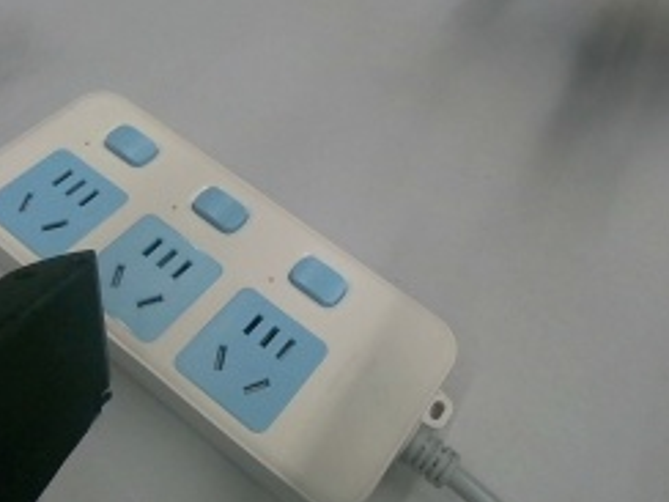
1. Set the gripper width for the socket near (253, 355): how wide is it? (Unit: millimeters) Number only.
33
